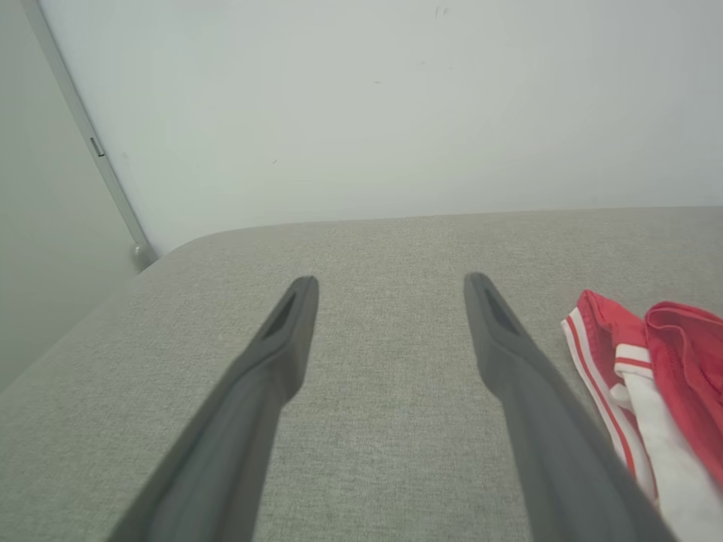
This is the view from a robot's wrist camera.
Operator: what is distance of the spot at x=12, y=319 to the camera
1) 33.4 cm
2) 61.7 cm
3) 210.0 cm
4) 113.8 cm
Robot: 2)
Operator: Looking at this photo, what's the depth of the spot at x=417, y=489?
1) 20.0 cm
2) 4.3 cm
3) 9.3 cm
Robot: 1)
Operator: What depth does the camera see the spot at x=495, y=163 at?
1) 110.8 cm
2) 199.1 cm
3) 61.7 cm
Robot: 3)
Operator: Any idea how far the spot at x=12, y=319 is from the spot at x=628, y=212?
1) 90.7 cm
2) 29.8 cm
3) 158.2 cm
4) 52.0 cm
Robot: 1)
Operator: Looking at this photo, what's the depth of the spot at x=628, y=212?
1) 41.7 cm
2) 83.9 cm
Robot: 1)
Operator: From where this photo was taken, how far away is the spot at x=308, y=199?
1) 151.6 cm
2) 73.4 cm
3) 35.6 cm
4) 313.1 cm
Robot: 2)
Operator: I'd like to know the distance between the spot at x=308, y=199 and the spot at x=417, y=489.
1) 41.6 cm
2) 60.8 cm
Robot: 2)
